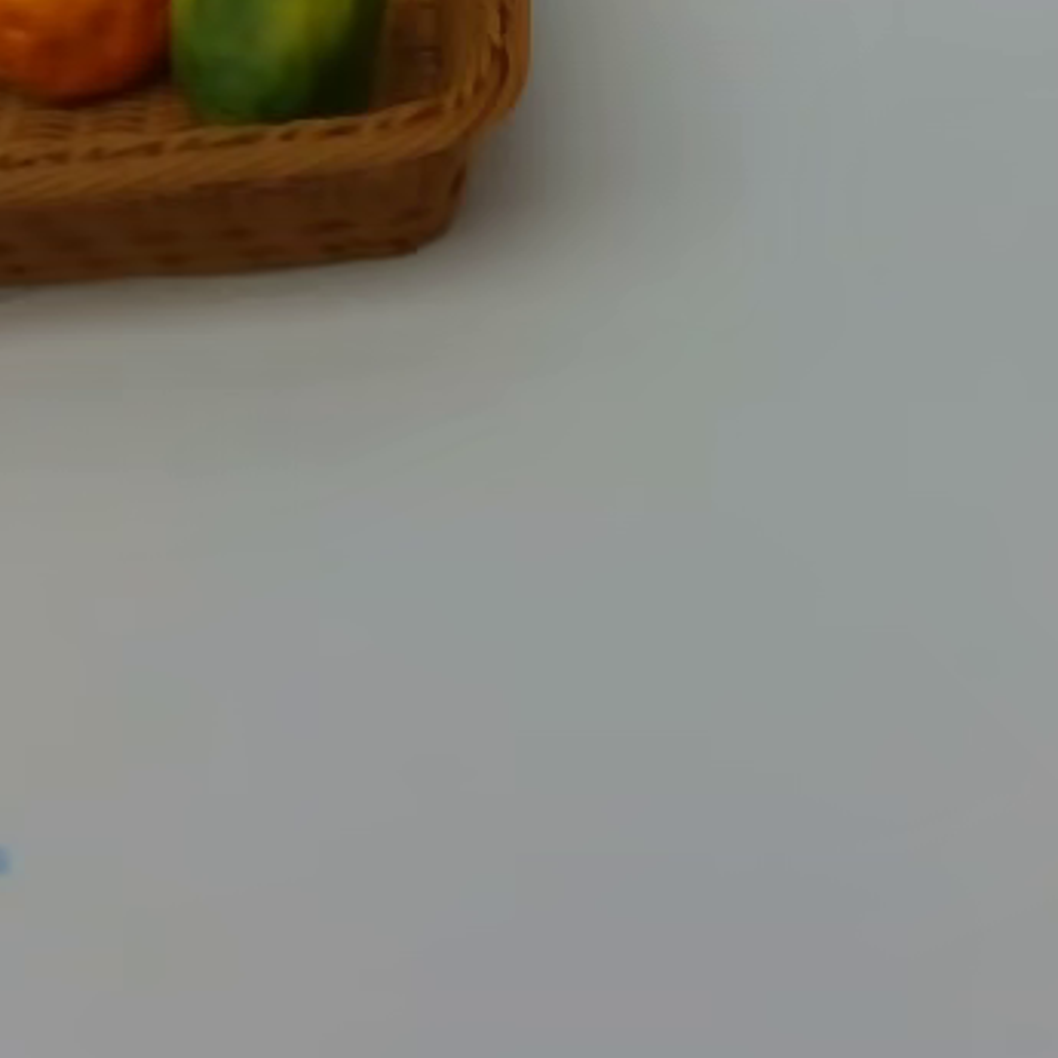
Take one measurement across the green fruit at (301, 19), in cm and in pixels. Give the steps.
Real span ≈ 6.2 cm
Edges: (173, 19), (381, 19)
Span in the image = 381 - 173 = 208 px
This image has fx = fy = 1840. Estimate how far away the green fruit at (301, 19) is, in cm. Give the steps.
Depth = focal length · real span / span in the image = 1840 · 6.2 / 208 = 54.8 cm
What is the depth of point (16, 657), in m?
0.47
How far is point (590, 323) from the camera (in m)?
0.53
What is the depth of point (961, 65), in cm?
60.2
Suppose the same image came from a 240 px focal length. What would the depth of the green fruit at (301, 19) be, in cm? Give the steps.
Depth = focal length · real span / span in the image = 240 · 6.2 / 208 = 7.2 cm
